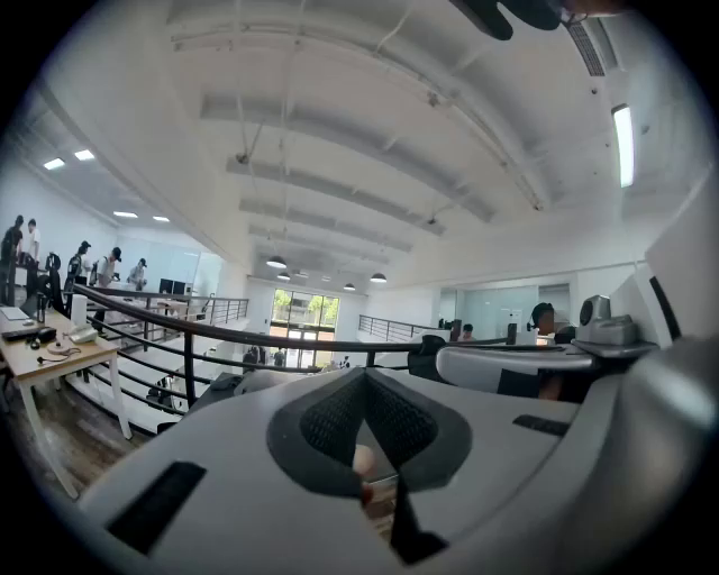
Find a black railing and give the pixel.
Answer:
[169,321]

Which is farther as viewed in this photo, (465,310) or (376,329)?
(376,329)

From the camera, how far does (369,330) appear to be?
23.346 feet

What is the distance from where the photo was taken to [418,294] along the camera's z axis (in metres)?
5.436

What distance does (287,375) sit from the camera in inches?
25.07

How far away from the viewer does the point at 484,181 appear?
7.644 ft

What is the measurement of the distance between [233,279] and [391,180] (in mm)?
5779

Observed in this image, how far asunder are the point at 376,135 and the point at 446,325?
5.880 meters

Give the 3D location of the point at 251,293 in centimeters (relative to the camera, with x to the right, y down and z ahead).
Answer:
(-457.9, 39.7, 629.3)

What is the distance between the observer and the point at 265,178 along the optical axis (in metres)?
2.839

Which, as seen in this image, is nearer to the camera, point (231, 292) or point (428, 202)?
point (428, 202)

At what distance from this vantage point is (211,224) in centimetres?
290.3

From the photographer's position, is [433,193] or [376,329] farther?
[376,329]

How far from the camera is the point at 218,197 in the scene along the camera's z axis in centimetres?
282.6

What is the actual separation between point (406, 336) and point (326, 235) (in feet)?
14.076

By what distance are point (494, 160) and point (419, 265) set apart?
393.7 centimetres

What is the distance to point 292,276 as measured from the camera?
6.864 metres

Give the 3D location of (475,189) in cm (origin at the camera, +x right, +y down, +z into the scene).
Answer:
(212.7, -177.7, 257.3)
